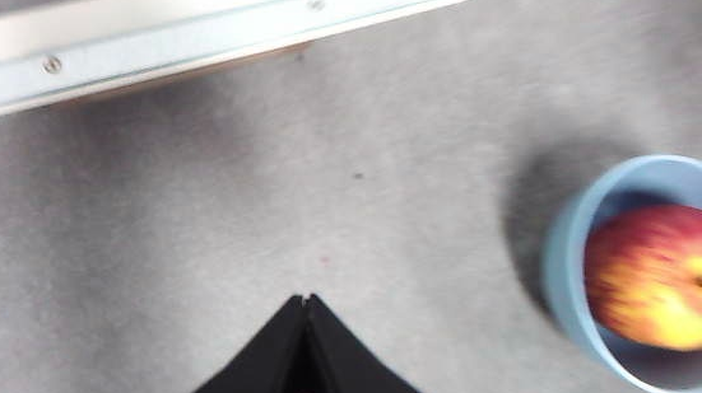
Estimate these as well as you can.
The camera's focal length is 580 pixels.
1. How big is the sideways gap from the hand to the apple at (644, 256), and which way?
Looks like 0.157 meters to the right.
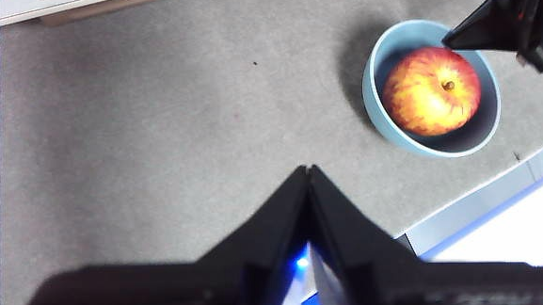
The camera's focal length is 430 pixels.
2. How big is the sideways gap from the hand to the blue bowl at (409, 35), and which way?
Looks like 0.087 meters to the right.
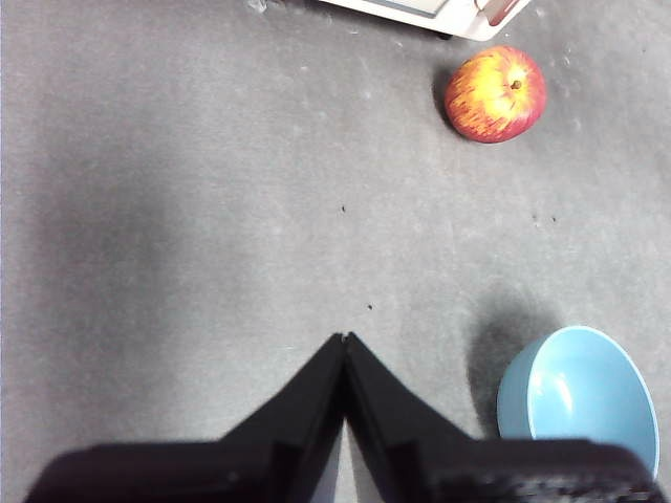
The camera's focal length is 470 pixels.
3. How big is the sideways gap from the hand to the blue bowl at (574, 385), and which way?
Looks like 0.176 meters to the right.
